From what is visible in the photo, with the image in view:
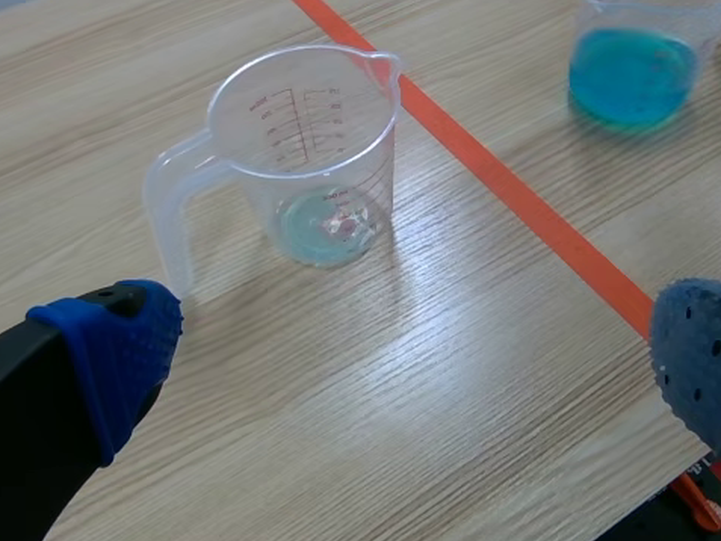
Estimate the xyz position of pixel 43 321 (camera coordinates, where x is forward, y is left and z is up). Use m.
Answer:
(0.084, 0.045, -0.007)

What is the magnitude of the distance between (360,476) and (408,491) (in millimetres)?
24

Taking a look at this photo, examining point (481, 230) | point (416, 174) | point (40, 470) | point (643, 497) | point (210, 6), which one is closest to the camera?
point (40, 470)

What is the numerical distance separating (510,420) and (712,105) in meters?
0.264

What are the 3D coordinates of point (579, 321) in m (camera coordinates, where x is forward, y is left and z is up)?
(0.310, -0.115, -0.027)

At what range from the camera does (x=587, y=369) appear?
295mm

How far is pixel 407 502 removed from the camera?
268 mm

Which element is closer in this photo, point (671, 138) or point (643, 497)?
point (643, 497)

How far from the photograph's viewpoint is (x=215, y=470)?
28.6 centimetres

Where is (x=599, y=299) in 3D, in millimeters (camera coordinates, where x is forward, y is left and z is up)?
(315, -128, -16)

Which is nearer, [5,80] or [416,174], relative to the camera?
[416,174]

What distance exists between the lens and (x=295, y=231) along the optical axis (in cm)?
31.9

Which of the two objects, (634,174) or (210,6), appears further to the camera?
(210,6)

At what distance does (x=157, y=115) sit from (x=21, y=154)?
3.95 inches

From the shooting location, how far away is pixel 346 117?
1.096 feet

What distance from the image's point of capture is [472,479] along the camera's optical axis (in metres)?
0.271

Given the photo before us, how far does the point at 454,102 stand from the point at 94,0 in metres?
0.353

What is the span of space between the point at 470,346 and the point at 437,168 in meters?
0.127

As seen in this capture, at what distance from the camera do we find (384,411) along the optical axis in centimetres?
29.4

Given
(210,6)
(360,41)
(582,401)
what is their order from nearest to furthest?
(582,401) → (360,41) → (210,6)

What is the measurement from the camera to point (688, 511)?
293 millimetres

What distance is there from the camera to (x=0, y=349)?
0.079 m

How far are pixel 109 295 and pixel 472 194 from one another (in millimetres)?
295
